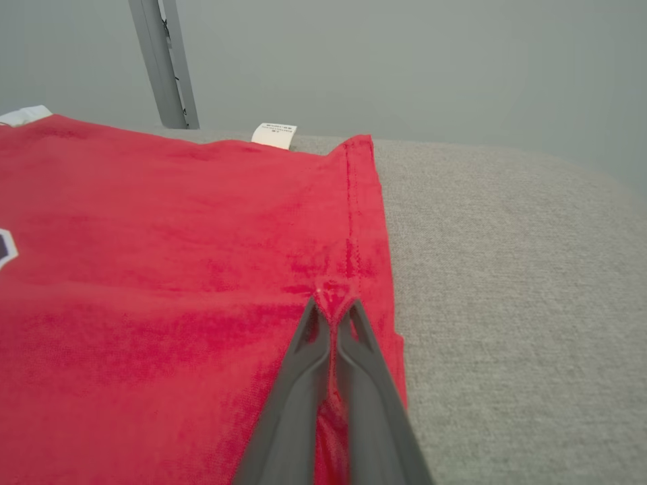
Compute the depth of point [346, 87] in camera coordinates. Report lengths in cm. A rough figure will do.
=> 53cm
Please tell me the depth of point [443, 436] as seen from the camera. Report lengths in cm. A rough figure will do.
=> 9cm
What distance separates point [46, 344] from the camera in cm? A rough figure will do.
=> 9cm
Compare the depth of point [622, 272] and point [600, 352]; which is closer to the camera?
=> point [600, 352]
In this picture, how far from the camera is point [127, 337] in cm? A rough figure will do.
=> 10cm
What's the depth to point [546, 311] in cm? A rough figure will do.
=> 13cm
